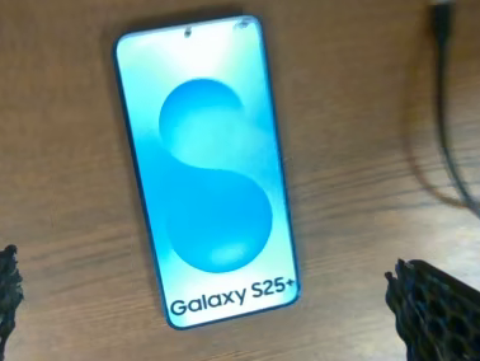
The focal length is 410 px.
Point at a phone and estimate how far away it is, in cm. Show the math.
Position in the image: (191, 66)
Edge pixels: (184, 24), (233, 317)
Apparent size = sqrt((233 - 184)**2 + (317 - 24)**2) = 297 px
True size ~ 15.8 cm
Distance = focal length * true size / apparent size = 410 * 15.8 / 297 = 21.8 cm
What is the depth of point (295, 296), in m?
0.229
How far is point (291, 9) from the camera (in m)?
0.220
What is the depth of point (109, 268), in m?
0.221
